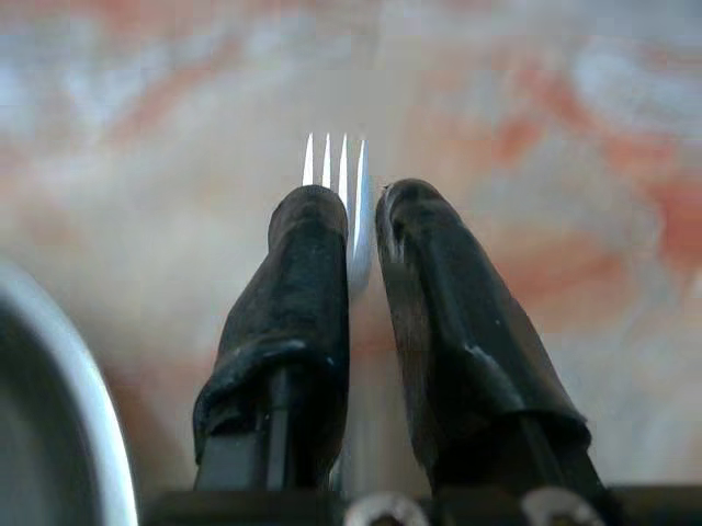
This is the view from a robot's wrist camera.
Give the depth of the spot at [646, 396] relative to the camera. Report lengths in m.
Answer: 0.123 metres
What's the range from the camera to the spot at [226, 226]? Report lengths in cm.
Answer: 15.4 centimetres
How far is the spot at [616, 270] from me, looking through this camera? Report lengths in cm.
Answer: 14.9 centimetres
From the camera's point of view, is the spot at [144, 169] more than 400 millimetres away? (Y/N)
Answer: N
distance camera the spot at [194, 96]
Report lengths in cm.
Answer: 20.0 centimetres
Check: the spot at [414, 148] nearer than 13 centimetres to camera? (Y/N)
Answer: N
